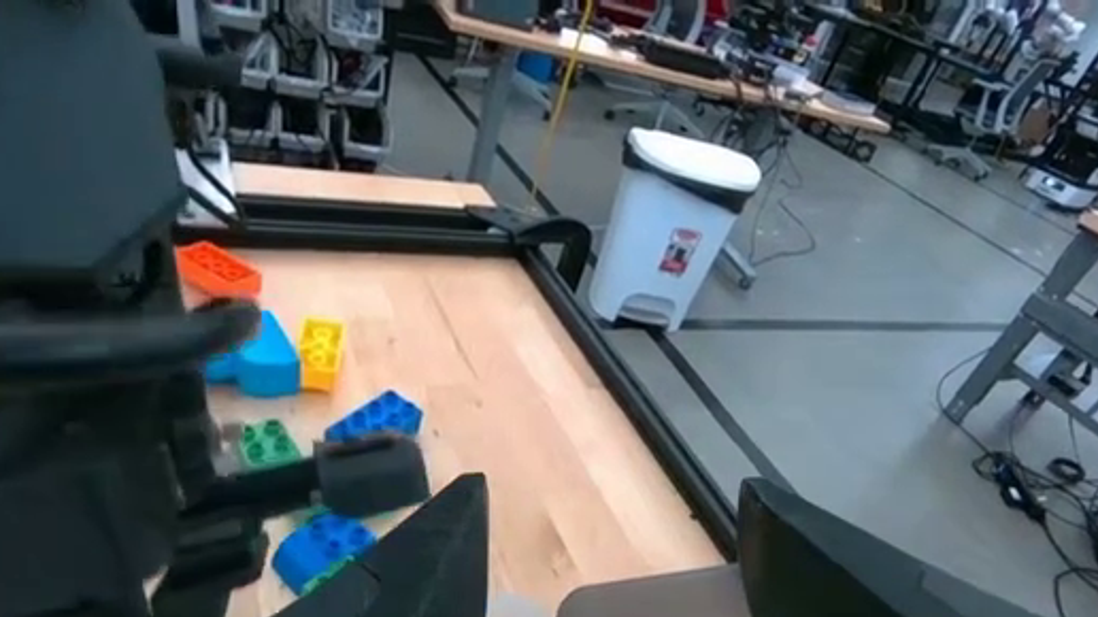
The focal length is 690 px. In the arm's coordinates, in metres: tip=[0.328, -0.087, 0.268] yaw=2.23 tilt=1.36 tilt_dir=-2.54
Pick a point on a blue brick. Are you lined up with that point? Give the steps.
Blue brick: at (388, 413)
Where the gripper would land if it went straight down: below the image
Offset right in the image ≈ -0.073 m
Offset up in the image ≈ 0.309 m
Image right, in the arm's axes = (cos(yaw), sin(yaw)) = (cos(2.23), sin(2.23)) = (-0.612, 0.790)
Image up, in the arm's axes = (-sin(yaw), cos(yaw)) = (-0.790, -0.612)
Move = offset right * image right + offset up * image up = -0.073 * (-0.612, 0.790) + 0.309 * (-0.790, -0.612) = (-0.199, -0.247) m
New position = tip + move = (0.328, -0.087) + (-0.199, -0.247) = (0.129, -0.334) m
Length of the move = sqrt((-0.199)^2 + (-0.247)^2) = 0.317 m
Lined up (within 0.02 m)? 0.317 >= 0.02, so no
